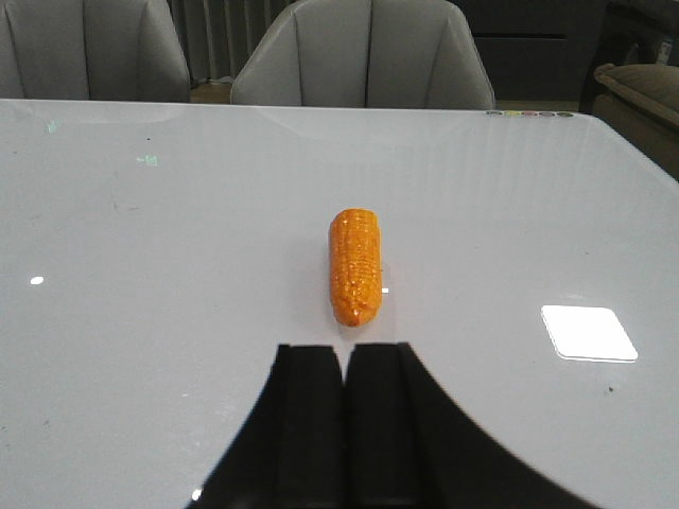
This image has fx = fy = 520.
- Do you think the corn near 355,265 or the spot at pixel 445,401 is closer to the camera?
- The spot at pixel 445,401, I think.
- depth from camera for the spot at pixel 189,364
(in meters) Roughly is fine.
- The camera is 0.35 meters from the spot at pixel 189,364.
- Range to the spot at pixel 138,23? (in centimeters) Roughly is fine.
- The depth is 107 centimeters.
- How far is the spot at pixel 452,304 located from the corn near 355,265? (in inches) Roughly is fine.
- Estimated: 3 inches.
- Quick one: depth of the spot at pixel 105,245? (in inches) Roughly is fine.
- Roughly 19 inches from the viewpoint.
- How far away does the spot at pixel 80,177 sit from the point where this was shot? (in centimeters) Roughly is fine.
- I'd say 62 centimeters.
